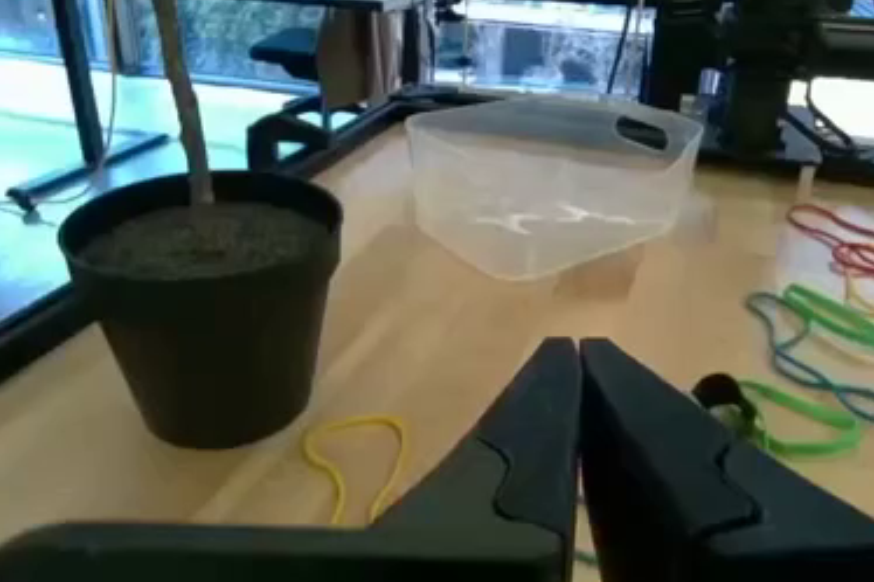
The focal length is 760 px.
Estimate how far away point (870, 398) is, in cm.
39.9
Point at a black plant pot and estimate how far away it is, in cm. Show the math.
Location: (213, 337)
Edges: (89, 309), (323, 309)
Size in the image = 323 - 89 = 234 px
True size ~ 9.5 cm
Distance from the camera = focal length * true size / size in the image = 760 * 9.5 / 234 = 30.9 cm
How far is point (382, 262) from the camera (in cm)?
51.7
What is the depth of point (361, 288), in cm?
48.3
